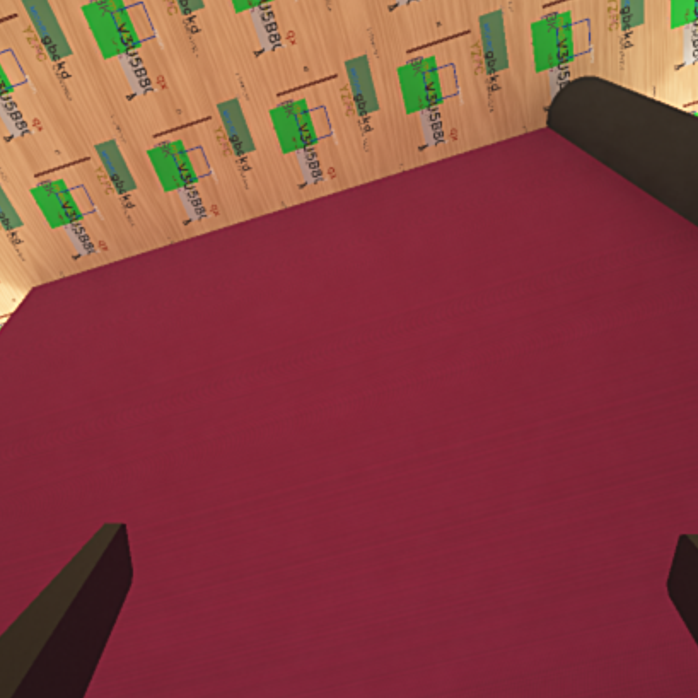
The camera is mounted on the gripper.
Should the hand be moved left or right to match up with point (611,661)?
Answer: Right
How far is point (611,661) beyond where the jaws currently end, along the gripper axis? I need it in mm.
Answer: Roughly 94 millimetres
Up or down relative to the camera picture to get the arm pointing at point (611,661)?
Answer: Down
